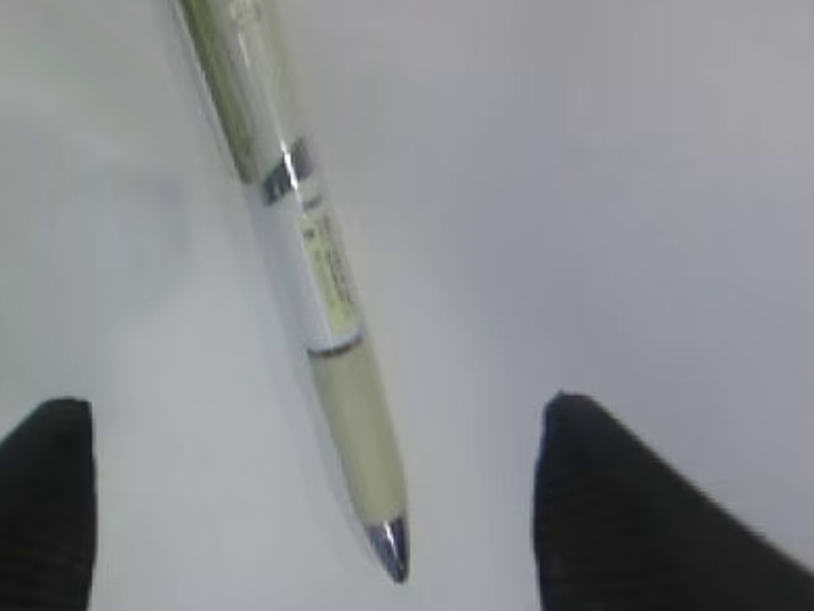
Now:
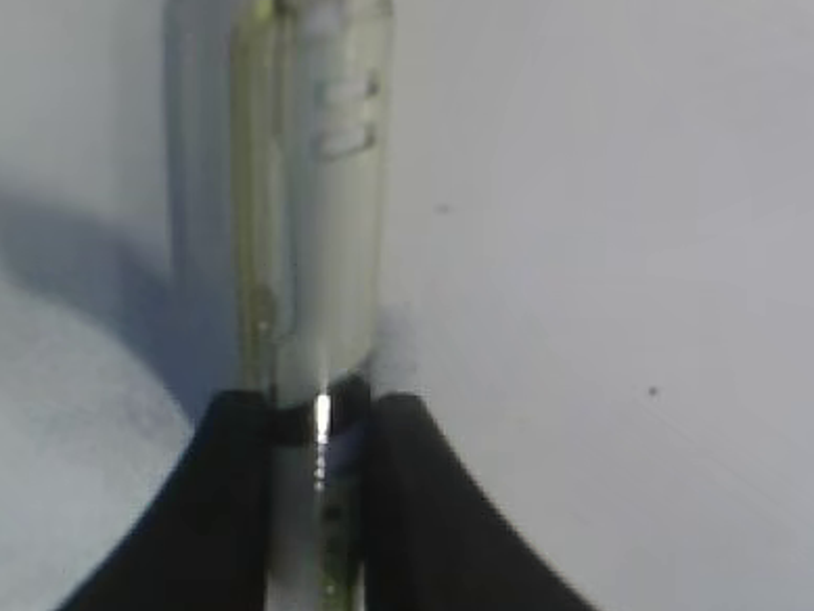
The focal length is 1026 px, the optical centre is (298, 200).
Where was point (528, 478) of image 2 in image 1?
[488, 199]
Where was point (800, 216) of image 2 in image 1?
[661, 25]
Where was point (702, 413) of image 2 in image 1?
[604, 162]
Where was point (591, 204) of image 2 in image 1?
[524, 8]
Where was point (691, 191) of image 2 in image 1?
[588, 4]
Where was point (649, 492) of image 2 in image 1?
[571, 219]
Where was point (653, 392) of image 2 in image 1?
[571, 144]
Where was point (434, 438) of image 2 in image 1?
on the gripper
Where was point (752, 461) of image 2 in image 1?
[641, 202]
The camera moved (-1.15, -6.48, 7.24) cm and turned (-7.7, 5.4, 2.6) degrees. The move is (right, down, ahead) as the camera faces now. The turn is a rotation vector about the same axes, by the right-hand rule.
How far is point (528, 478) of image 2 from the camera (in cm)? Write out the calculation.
Same point in image 1: (488, 199)
Lens distortion: small
Without the rotation = (488, 199) rotated by (7.7, -5.4, -2.6) degrees = (387, 55)
Parallax in y = 55 − 478 = -423 px
Pixels from centre = 55 − 200 = -145 px
Depth = (focal length × move down − pixels from centre × move ahead) ÷ parallax = (1026 × (-6.48) − (-145) × 7.24) ÷ (-423) = (-6648.48 − (-1049.8)) ÷ (-423) = -5598.68 ÷ (-423) = 13.2 cm
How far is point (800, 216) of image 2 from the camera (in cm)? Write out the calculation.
Same point in image 1: (661, 25)
Lens distortion: small
Without the rotation = (661, 25) rotated by (7.7, -5.4, -2.6) degrees = (554, -128)
Parallax in y = -128 − 216 = -344 px
Pixels from centre = -128 − 200 = -328 px
Depth = (focal length × move down − pixels from centre × move ahead) ÷ parallax = (1026 × (-6.48) − (-328) × 7.24) ÷ (-344) = (-6648.48 − (-2374.72)) ÷ (-344) = -4273.76 ÷ (-344) = 12.4 cm
